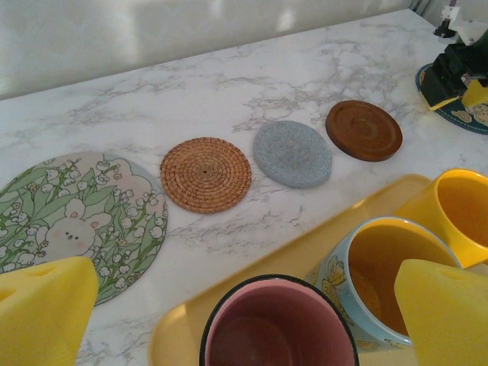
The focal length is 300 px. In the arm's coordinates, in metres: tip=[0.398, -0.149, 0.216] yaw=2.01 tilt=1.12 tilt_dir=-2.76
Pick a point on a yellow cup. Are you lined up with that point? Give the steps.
Yellow cup: at (457, 213)
Spot straight below the gripper: (225, 322)
Gap right in the picture ~ 0.235 m
Gap up in the picture ~ 0.120 m
Picture right, in the arm's axes = (cos(yaw), sin(yaw)) = (cos(2.01), sin(2.01)) = (-0.425, 0.905)
Picture up, in the arm's axes = (-sin(yaw), cos(yaw)) = (-0.905, -0.425)
Move = gap right * picture right + gap up * picture up = 0.235 * (-0.425, 0.905) + 0.120 * (-0.905, -0.425) = (-0.208, 0.162) m
New position = tip + move = (0.398, -0.149) + (-0.208, 0.162) = (0.190, 0.013) m
Length of the move = sqrt((-0.208)**2 + 0.162**2) = 0.264 m
Lined up (within 0.02 m)? 0.264 >= 0.02, so no
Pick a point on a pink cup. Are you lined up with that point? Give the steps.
Pink cup: at (274, 329)
Spot straight below the gripper: (225, 322)
Gap right in the picture ~ 0.050 m
Gap up in the picture ~ 0.013 m (measured parallel to the ground, though from here the point appears below the landing spot)
Picture right, in the arm's axes = (cos(yaw), sin(yaw)) = (cos(2.01), sin(2.01)) = (-0.425, 0.905)
Picture up, in the arm's axes = (-sin(yaw), cos(yaw)) = (-0.905, -0.425)
Move = gap right * picture right + gap up * picture up = 0.050 * (-0.425, 0.905) + 0.013 * (-0.905, -0.425) = (-0.033, 0.040) m
New position = tip + move = (0.398, -0.149) + (-0.033, 0.040) = (0.365, -0.109) m
Length of the move = sqrt((-0.033)**2 + 0.040**2) = 0.052 m
Lined up (within 0.02 m)? 0.052 >= 0.02, so no
